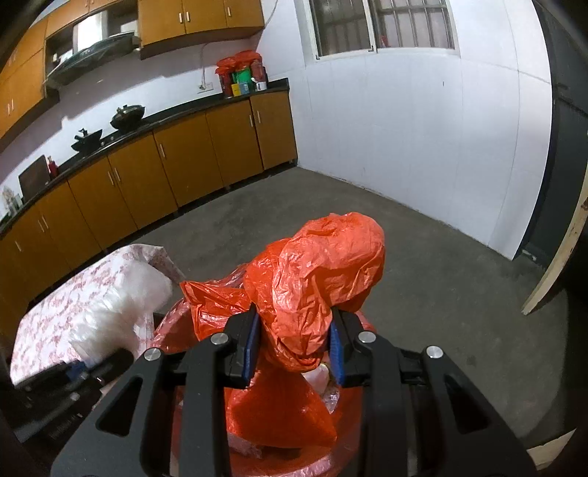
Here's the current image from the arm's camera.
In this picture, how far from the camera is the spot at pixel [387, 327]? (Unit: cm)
The depth is 70.7 cm.

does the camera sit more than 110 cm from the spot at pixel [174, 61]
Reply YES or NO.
YES

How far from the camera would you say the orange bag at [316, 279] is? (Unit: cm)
9.2 cm or so.

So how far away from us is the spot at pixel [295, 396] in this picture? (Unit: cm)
8.9 cm from the camera.

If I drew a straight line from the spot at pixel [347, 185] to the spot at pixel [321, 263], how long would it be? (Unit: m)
Looks like 1.646 m.

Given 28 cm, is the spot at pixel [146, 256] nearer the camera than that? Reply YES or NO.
NO

